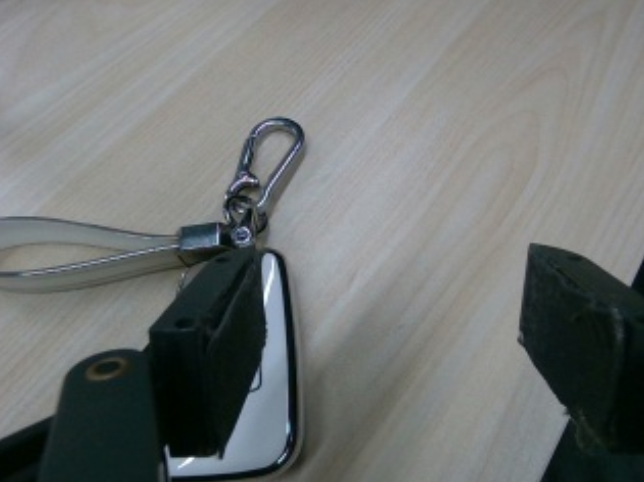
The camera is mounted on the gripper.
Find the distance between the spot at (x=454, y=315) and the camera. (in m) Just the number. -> 0.15
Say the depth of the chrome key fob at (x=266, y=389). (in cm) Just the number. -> 12
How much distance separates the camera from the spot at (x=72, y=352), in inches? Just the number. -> 6
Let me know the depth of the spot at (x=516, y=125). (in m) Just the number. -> 0.18
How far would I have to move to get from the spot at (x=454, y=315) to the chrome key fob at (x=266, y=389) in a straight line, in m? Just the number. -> 0.07
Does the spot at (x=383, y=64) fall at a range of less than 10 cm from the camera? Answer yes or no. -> no
